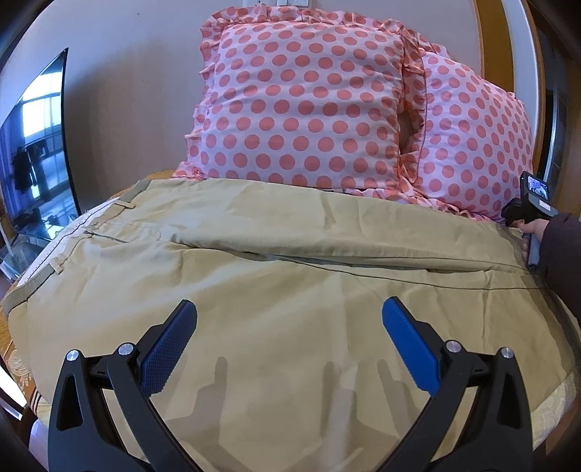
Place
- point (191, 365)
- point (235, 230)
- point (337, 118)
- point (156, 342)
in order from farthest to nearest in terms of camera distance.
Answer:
point (337, 118), point (235, 230), point (191, 365), point (156, 342)

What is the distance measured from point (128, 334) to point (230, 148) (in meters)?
0.349

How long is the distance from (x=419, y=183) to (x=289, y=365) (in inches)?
16.94

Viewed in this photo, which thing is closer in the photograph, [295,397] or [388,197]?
[295,397]

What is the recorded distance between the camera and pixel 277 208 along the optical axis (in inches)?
12.36

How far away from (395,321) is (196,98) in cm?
60.0

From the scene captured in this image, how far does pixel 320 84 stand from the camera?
1.118ft

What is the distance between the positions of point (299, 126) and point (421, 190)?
10.94 inches

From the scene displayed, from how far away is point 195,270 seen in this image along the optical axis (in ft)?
0.635

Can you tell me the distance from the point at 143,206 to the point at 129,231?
0.101 meters

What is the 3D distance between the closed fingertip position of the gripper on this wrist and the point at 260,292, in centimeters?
5.8

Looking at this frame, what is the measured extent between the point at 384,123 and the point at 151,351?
0.457m

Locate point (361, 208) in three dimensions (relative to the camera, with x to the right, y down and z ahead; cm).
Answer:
(10.4, -4.1, 31.4)

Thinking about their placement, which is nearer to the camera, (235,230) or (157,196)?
(235,230)

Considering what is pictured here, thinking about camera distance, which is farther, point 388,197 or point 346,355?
point 388,197

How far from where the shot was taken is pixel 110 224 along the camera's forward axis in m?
0.254

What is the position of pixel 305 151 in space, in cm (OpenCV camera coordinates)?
(2.8, -14.8, 37.2)

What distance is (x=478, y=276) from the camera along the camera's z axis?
0.198 meters

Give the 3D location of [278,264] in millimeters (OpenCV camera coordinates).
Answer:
(-11, 26, 210)

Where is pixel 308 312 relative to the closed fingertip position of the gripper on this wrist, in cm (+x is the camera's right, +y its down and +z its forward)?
(1.5, 2.4, 3.7)

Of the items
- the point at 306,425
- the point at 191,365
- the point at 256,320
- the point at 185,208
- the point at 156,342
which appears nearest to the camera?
the point at 156,342

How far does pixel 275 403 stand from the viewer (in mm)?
108

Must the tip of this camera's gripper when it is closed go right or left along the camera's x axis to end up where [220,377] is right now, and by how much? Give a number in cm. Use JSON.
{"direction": "left", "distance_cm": 4.5}

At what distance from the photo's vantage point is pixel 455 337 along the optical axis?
0.139 metres

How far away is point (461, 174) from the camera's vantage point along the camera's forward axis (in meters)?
0.340

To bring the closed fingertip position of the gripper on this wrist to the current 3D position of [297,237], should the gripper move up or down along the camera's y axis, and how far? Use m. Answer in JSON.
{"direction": "up", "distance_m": 0.034}

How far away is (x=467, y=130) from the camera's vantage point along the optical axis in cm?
30.6
